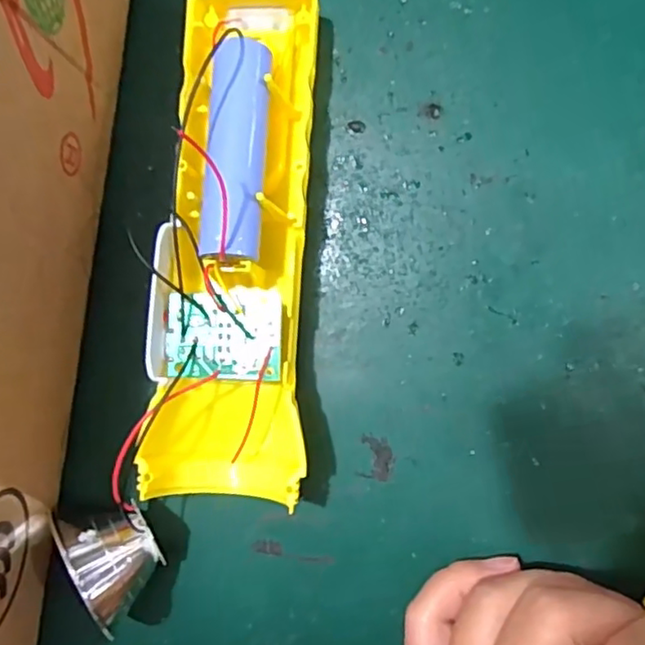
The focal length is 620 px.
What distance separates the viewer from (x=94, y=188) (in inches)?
8.31

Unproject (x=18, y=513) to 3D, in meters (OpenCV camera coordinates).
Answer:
(-0.094, 0.059, 0.190)

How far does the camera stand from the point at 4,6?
0.498ft

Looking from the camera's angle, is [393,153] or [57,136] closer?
[57,136]

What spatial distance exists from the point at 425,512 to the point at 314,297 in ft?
0.268

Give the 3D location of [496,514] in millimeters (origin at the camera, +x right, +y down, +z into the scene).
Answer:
(58, 64, 204)

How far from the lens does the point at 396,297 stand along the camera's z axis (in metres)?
0.210

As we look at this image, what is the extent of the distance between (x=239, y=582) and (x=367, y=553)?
46 millimetres

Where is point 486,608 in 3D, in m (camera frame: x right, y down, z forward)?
(0.047, 0.082, 0.175)

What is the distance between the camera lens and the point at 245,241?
0.185 meters

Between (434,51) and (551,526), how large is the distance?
16.2cm

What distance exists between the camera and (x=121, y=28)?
0.212 metres

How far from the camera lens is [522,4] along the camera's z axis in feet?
0.674

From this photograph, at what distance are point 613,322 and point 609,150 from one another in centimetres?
5.5

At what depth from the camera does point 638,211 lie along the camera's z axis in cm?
20.0

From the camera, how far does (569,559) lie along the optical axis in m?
0.201

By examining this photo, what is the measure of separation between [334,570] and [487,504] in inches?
2.22

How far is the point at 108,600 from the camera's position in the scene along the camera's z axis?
18.8 cm

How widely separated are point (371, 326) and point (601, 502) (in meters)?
0.094

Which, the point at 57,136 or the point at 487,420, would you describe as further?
the point at 487,420

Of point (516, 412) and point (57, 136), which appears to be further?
point (516, 412)
